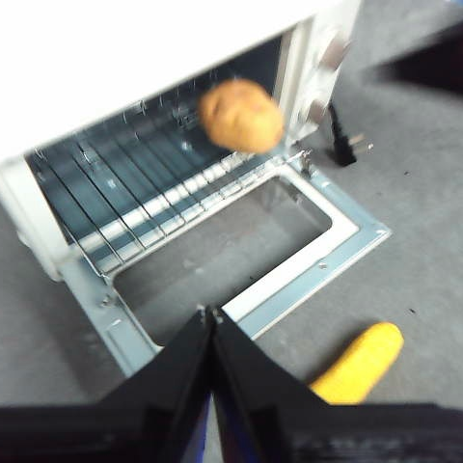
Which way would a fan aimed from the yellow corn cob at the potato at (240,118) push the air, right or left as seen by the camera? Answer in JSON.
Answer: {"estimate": "left"}
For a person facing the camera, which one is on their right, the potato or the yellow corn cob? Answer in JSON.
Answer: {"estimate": "the potato"}
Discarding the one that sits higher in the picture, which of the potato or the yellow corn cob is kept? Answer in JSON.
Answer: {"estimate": "the yellow corn cob"}
